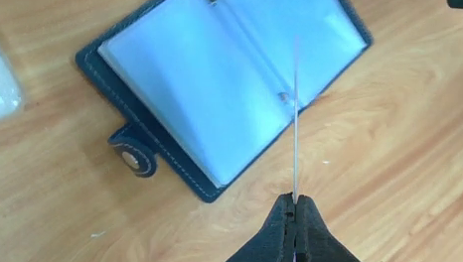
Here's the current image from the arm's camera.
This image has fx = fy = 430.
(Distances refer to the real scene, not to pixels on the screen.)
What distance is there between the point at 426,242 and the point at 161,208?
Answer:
A string stretched from the point at 426,242 to the point at 161,208 would measure 20.7 cm.
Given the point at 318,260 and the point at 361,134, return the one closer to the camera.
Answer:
In the depth comparison of the point at 318,260 and the point at 361,134, the closer one is the point at 318,260.
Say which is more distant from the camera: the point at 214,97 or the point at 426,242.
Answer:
Comparing the point at 214,97 with the point at 426,242, the object at greater depth is the point at 426,242.
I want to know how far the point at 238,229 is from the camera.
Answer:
The camera is separated from the point at 238,229 by 25.5 cm.
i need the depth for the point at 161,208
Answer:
From the look of it, the point at 161,208 is 23.9 cm from the camera.
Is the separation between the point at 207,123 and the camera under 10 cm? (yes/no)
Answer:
No.
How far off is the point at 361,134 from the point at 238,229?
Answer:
Between the point at 238,229 and the point at 361,134, the distance is 10.9 cm.
